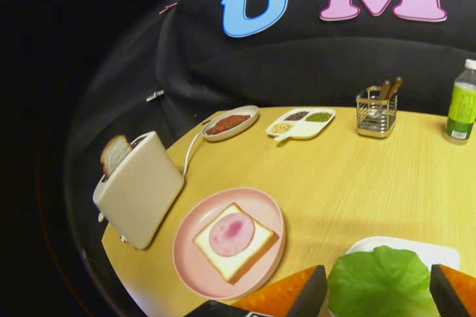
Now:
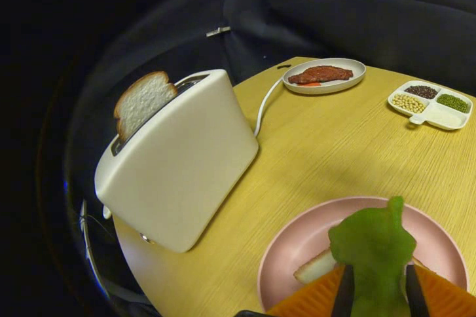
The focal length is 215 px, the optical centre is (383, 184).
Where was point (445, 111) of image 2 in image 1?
[307, 125]
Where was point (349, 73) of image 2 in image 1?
[247, 117]
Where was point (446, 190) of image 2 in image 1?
[294, 178]
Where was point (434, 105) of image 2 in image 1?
[300, 123]
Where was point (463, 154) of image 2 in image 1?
[316, 152]
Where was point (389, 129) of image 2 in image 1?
[266, 150]
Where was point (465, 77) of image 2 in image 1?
[337, 94]
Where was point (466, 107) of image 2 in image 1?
[328, 117]
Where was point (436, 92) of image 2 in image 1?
[307, 113]
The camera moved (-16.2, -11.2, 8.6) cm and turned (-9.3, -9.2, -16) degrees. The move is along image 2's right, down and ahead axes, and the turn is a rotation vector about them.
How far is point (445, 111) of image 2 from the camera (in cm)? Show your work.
Match in image 1: (307, 125)
Lens distortion: too large to triangulate
Depth ≈ 37.9 cm
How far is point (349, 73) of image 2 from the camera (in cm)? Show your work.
Match in image 1: (247, 117)
Lens distortion: too large to triangulate
Depth ≈ 45.8 cm
